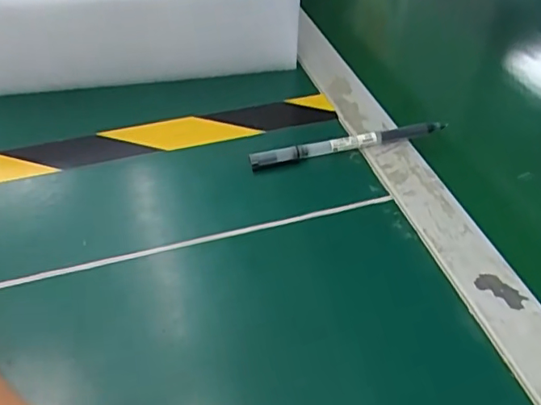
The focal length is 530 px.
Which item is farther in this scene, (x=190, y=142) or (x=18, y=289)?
(x=190, y=142)

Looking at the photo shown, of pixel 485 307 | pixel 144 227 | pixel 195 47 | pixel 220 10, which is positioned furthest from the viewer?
pixel 195 47

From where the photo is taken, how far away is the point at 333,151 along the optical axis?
1.342 feet

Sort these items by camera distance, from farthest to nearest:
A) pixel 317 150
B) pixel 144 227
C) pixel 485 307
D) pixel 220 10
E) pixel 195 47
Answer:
1. pixel 195 47
2. pixel 220 10
3. pixel 317 150
4. pixel 144 227
5. pixel 485 307

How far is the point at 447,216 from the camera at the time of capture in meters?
0.362

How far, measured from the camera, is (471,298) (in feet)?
1.035

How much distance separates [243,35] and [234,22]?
3.2 centimetres

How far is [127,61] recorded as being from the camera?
0.559 m

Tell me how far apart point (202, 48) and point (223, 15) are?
0.055 meters

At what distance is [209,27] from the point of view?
1.617 feet

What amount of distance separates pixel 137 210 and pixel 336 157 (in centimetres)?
15.4

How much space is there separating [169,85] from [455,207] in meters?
0.272

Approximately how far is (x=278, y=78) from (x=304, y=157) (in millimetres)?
126

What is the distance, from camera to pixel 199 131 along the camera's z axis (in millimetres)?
441

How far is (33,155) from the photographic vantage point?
420mm

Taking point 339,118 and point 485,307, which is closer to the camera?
point 485,307

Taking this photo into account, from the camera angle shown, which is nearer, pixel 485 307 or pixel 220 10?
pixel 485 307

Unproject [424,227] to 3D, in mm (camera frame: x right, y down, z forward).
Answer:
(102, 17, 354)

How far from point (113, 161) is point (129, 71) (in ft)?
0.687

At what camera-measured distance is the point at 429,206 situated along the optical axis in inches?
14.55

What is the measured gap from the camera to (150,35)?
487mm

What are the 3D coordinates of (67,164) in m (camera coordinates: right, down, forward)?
(-0.156, -0.029, 0.409)

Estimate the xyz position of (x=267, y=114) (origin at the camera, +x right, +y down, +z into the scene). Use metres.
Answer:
(-0.002, -0.078, 0.467)
